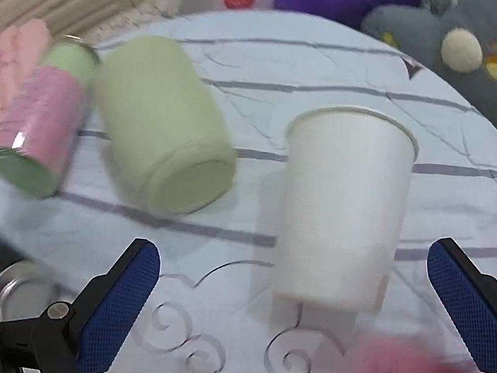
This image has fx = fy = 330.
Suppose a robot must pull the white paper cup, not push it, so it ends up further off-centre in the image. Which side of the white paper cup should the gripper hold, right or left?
Right.
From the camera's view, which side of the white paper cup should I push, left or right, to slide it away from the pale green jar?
Left.
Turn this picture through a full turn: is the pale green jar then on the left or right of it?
Left.
